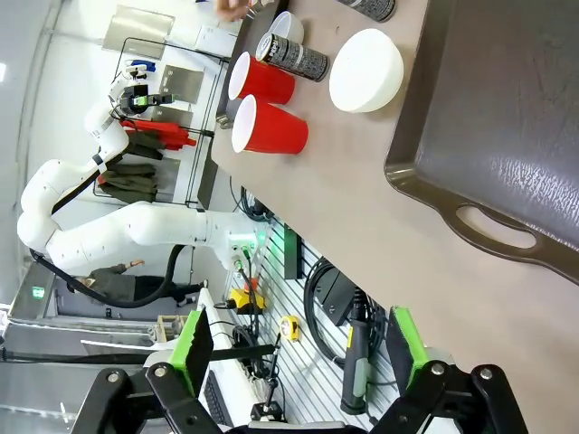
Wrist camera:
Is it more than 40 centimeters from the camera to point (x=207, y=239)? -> yes
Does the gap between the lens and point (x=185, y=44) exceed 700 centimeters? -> no
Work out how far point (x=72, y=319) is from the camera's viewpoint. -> It's roughly 320 centimeters from the lens.
